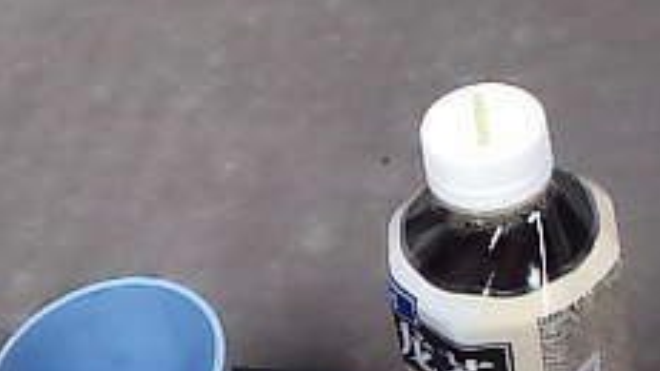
the white cap at 487,161 grasp width (cm):
2.9
the white cap at 487,161 camera distance (cm):
30.6
